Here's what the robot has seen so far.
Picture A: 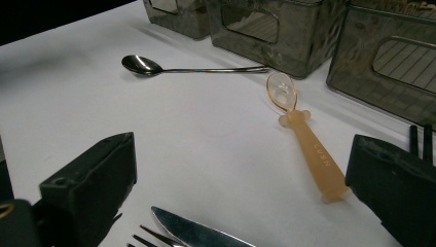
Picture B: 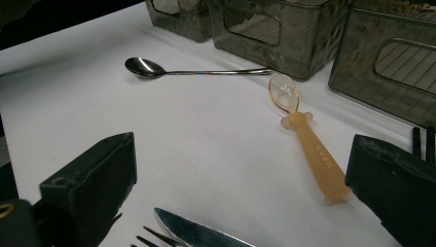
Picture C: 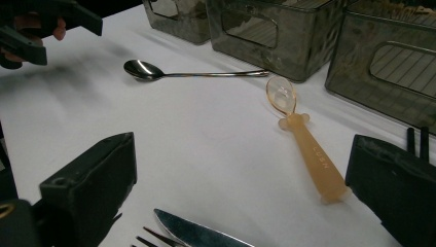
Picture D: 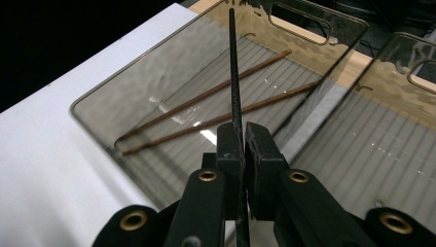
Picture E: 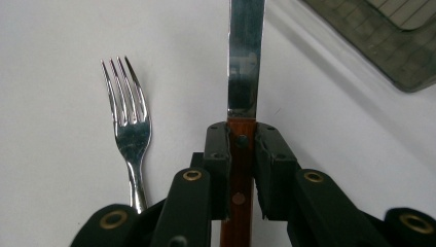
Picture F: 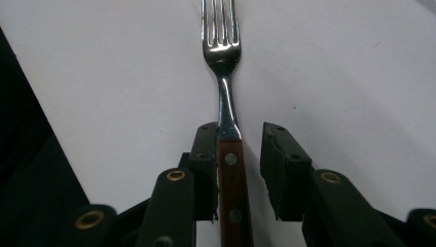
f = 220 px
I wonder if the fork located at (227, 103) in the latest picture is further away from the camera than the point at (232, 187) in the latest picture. yes
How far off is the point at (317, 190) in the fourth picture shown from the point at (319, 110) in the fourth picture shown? roughly 0.22 m
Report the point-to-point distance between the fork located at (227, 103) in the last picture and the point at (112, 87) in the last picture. approx 0.07 m
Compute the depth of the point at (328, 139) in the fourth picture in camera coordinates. Looks like 0.24 m.
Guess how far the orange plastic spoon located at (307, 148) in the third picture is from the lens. The camera is 0.17 m from the orange plastic spoon located at (307, 148) in the third picture.
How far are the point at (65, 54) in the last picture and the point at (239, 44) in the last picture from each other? Looks like 0.12 m.
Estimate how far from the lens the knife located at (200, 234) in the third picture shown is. 0.14 m from the camera.
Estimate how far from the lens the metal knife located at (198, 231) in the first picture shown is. Depth: 0.14 m.
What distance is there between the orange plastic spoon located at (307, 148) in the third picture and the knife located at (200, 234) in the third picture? Approximately 0.10 m.
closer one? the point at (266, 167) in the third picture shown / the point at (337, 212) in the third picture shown Going with the point at (337, 212) in the third picture shown.
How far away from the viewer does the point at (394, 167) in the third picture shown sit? Roughly 0.07 m.
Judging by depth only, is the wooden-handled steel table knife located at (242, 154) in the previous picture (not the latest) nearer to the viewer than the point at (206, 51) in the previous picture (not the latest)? yes
